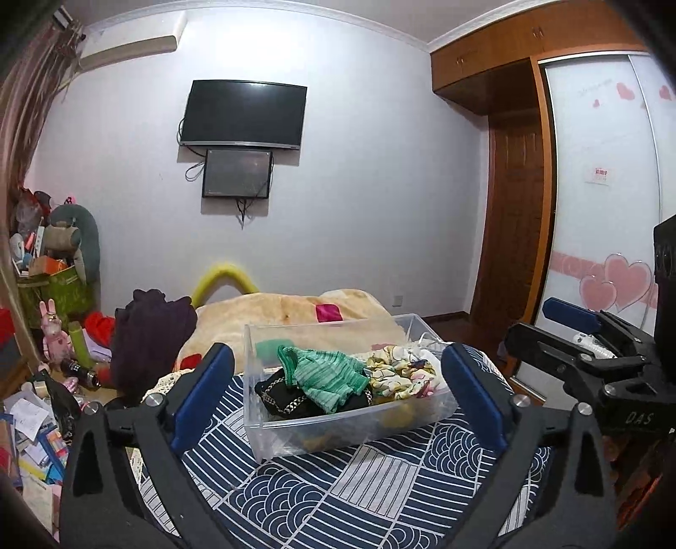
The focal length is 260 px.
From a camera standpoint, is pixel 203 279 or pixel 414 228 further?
pixel 414 228

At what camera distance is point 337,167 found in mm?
1577

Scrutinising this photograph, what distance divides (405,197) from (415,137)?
1.608ft

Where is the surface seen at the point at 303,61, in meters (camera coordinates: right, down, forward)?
(-0.233, -1.403, 1.283)

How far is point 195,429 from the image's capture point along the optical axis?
0.068 m

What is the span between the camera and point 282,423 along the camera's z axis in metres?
0.190

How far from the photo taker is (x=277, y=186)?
1.471 m

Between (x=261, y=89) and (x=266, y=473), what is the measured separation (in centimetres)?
168.1

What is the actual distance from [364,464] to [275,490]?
0.097m

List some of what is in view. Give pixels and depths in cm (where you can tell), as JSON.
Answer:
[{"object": "beige blanket", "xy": [287, 308], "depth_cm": 82.1}, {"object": "wardrobe", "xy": [608, 236]}, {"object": "chain", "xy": [291, 406]}, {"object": "clear plastic bin", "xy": [338, 435]}, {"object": "dark purple garment", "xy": [148, 333], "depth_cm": 57.8}, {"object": "yellow floral cloth", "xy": [397, 373], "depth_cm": 27.1}]

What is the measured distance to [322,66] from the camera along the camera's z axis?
1.335 m

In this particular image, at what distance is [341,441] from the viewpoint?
0.227 m

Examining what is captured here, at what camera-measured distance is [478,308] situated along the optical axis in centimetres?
217.5

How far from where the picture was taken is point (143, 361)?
52.2cm

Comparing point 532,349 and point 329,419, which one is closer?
point 532,349

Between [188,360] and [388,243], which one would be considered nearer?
[188,360]

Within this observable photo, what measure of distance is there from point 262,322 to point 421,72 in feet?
7.170

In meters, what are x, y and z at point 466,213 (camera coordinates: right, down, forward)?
(1.134, -0.532, 2.077)
